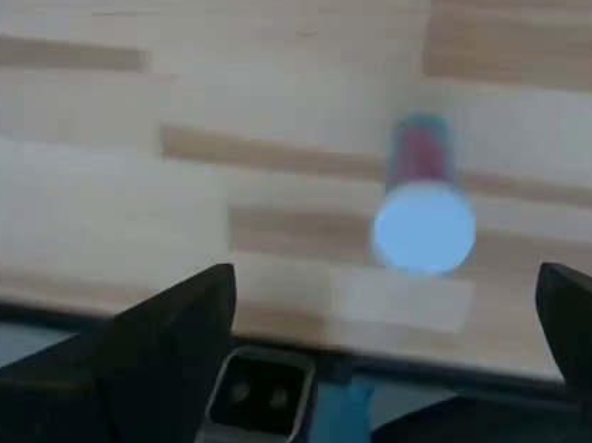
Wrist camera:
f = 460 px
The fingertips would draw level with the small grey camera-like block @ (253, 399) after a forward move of 6 cm.
